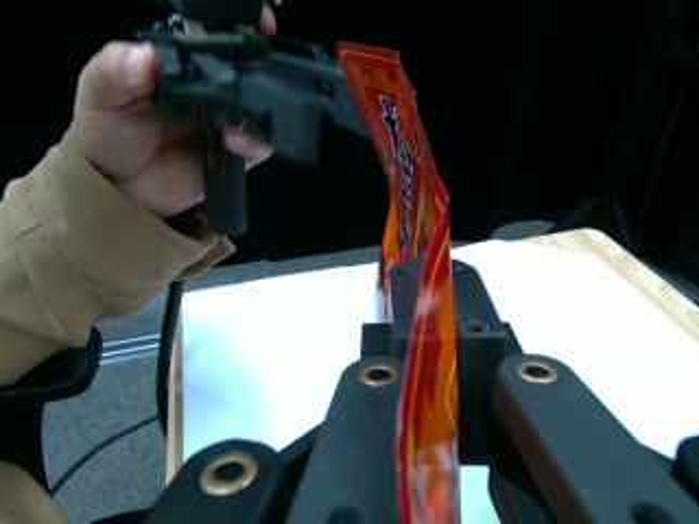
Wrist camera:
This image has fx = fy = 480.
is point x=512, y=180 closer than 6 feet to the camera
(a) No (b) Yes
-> (b) Yes
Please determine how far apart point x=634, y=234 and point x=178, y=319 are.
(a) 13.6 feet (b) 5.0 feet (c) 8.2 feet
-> (b) 5.0 feet
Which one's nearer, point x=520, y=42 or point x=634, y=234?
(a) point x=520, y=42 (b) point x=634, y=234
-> (a) point x=520, y=42
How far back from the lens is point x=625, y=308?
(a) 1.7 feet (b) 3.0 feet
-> (a) 1.7 feet
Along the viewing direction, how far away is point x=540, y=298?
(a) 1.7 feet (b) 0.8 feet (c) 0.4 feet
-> (a) 1.7 feet
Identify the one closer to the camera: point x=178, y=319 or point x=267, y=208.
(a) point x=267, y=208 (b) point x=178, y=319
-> (b) point x=178, y=319
